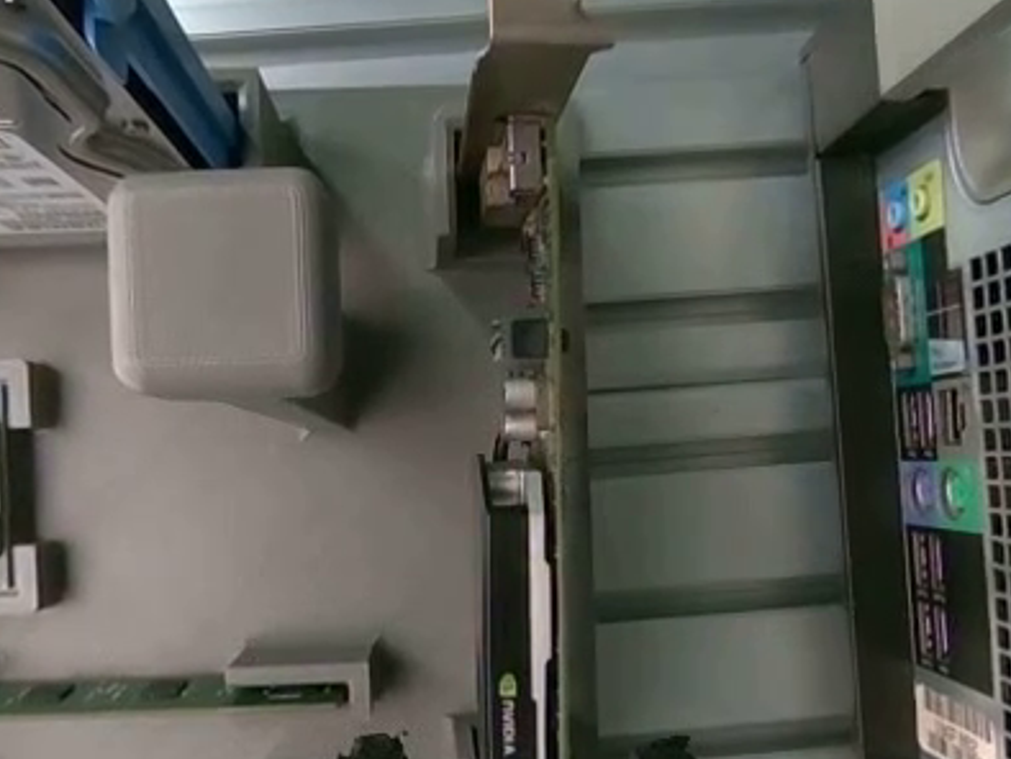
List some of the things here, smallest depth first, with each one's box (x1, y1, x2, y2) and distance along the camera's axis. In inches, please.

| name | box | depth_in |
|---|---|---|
| gray plastic block | [108, 169, 341, 405] | 5.1 |
| gray plastic block | [213, 69, 305, 169] | 9.5 |
| gray plastic block | [226, 644, 372, 715] | 9.8 |

